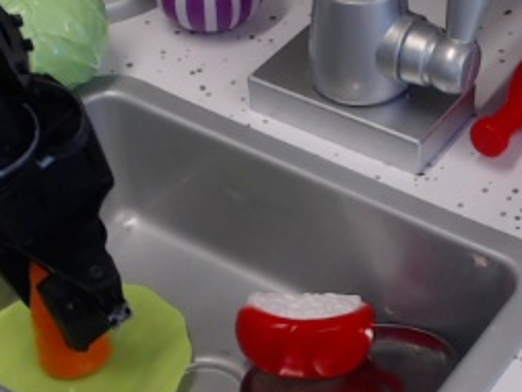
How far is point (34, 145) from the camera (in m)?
0.447
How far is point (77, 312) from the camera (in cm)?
49.0
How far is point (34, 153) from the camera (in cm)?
44.8
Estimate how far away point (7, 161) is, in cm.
44.3
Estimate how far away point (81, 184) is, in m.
0.482
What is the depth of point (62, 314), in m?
0.487
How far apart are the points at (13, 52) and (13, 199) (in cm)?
5.7
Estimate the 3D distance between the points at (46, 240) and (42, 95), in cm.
5.5
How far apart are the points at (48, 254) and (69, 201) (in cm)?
2.3
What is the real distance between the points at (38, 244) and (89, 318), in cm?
3.8
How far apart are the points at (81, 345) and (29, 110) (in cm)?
10.4
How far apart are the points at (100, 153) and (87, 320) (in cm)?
6.7
